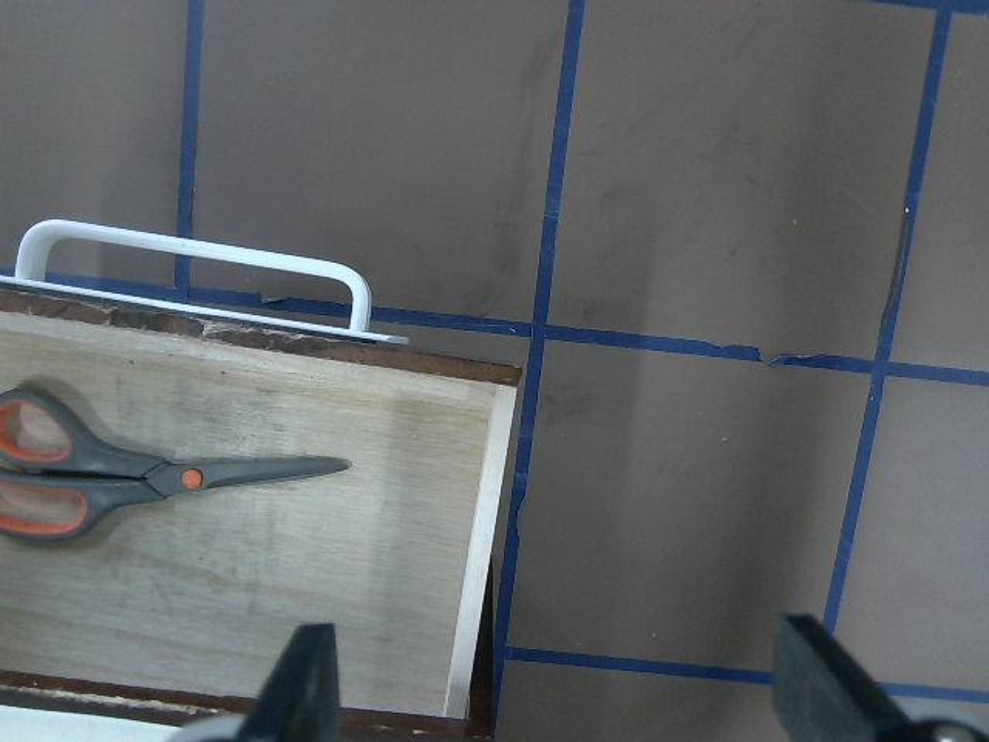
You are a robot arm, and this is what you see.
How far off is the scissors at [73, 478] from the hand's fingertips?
The fingertips are 11.8 in from the scissors at [73, 478].
